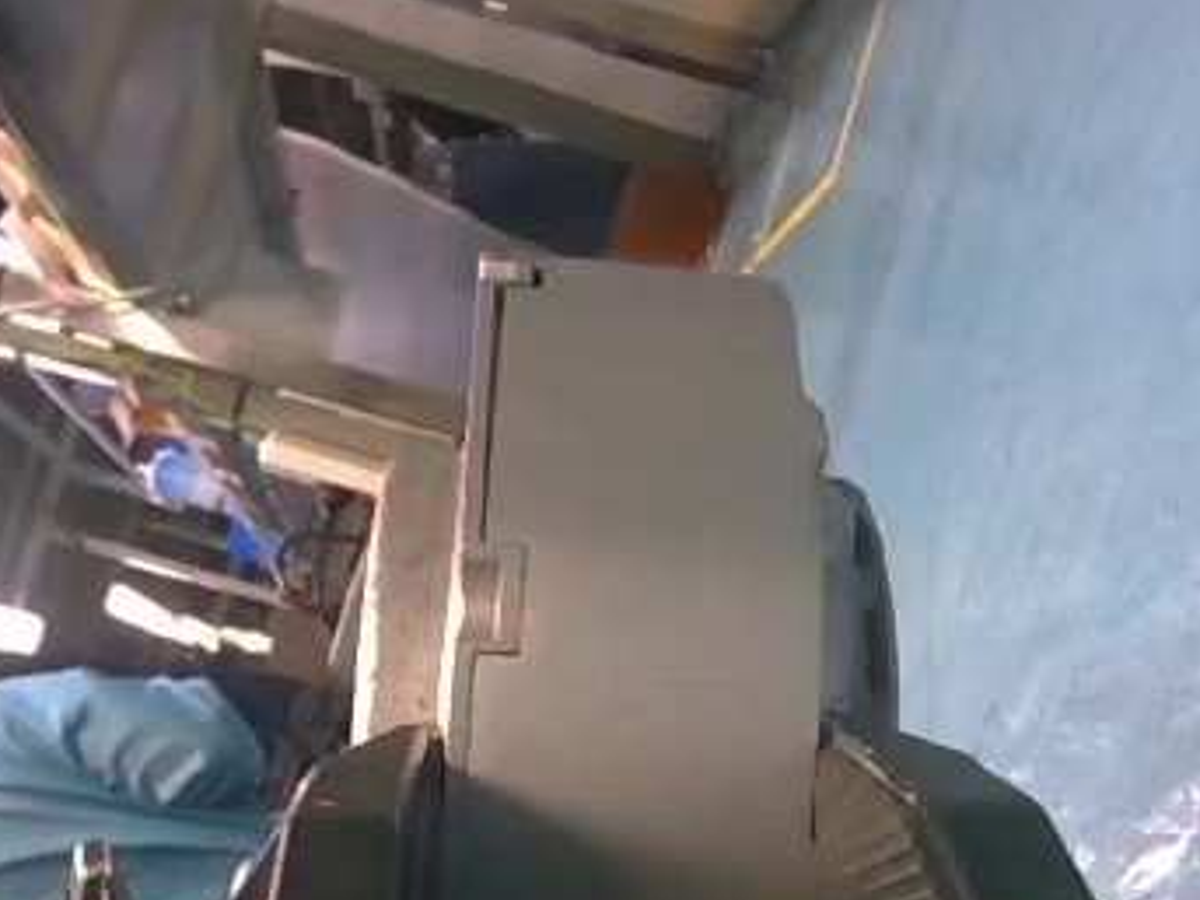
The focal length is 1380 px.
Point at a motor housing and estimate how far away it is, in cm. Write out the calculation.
Pixel: (627, 786)
Opposite edges: (447, 749), (814, 770)
Apparent span = √((814 - 447)² + (770 - 749)²) = 368 px
Actual span ≈ 2.5 cm
Distance = focal length × actual span / apparent span = 1380 × 2.5 / 368 = 9.4 cm
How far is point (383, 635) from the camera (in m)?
0.120
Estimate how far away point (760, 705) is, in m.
0.095
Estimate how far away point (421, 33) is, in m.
1.021
